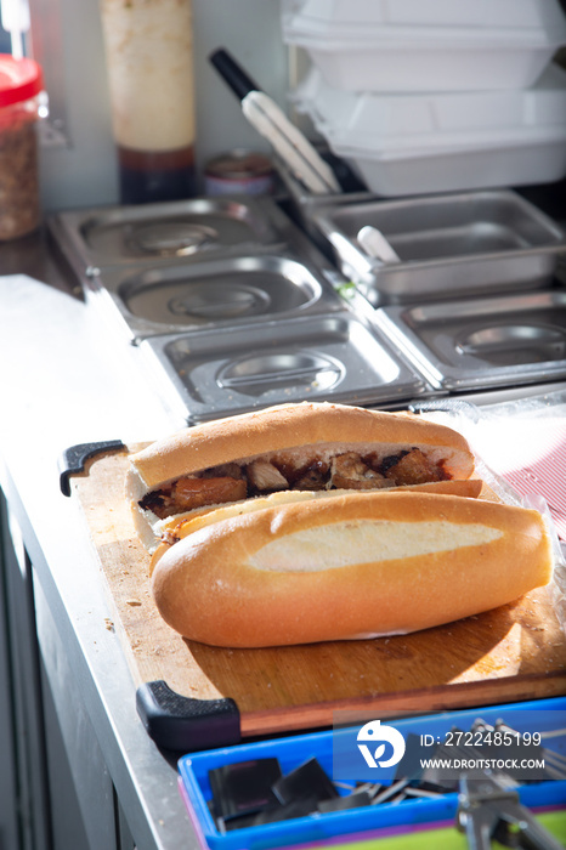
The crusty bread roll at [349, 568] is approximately 7 cm in width.
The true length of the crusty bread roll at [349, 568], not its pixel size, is 20 cm.
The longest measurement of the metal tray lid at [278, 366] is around 18 cm.
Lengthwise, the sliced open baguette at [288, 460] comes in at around 19 cm.
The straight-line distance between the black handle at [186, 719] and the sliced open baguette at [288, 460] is 19 cm.
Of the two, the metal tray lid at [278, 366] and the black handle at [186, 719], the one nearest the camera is the black handle.
